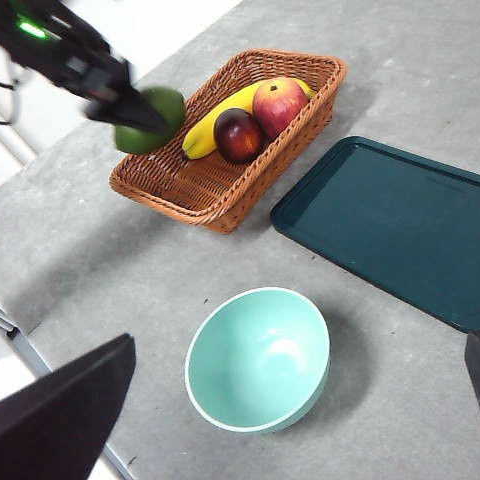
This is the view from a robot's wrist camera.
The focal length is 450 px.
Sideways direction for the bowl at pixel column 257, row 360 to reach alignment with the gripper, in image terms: right.
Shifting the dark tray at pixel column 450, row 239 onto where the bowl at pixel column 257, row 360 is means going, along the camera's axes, 7.2 inches left, 4.3 inches down and 1.1 inches back.
